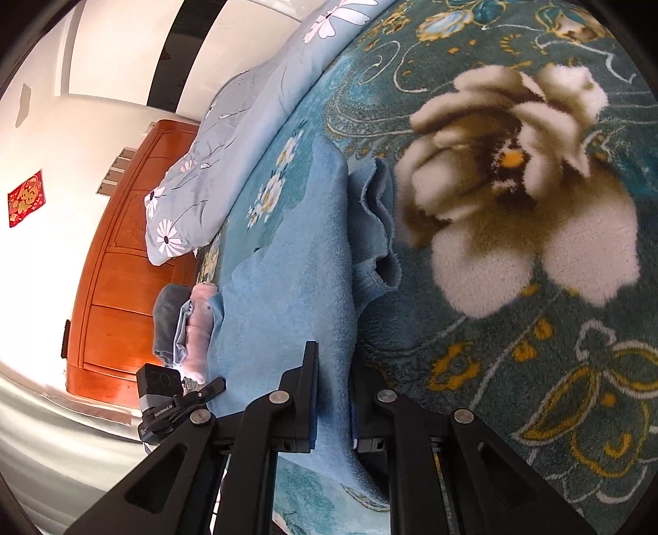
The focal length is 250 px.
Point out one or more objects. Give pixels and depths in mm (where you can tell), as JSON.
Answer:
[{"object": "wooden cabinet", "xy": [123, 264], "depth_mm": 881}, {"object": "pale blue flowered quilt", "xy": [230, 152]}]

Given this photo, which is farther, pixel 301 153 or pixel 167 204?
pixel 167 204

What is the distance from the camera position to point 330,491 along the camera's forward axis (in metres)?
0.141

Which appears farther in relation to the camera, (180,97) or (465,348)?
(180,97)

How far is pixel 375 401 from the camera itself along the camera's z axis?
7.6 cm

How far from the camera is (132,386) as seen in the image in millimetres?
756

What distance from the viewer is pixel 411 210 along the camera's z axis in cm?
13.8

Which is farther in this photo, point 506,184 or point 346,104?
point 346,104

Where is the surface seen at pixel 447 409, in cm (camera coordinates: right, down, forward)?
(5.4, 5.7, 9.5)

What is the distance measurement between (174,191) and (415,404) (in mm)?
1089

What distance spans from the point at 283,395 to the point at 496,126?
0.531 ft

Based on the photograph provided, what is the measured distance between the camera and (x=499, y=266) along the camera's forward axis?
89 millimetres

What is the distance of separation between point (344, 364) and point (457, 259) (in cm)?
7.1

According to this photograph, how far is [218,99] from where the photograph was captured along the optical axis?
3.376ft

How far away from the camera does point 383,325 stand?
0.459 feet

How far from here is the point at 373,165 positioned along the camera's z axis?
0.151 meters

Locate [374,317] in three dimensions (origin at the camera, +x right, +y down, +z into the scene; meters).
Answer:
(0.028, 0.020, 0.146)

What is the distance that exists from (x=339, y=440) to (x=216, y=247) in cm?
81.0
